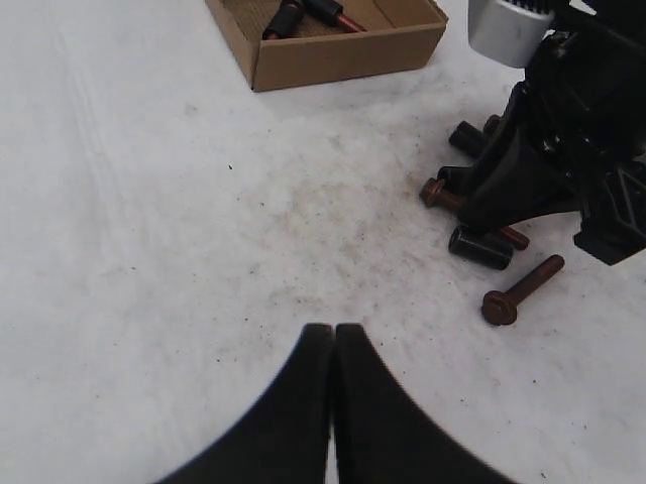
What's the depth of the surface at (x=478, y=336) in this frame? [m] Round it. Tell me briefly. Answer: 0.28 meters.
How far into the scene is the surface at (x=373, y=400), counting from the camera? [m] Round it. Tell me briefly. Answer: 0.08 meters.
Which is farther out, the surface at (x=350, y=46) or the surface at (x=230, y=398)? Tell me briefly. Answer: My answer is the surface at (x=350, y=46).
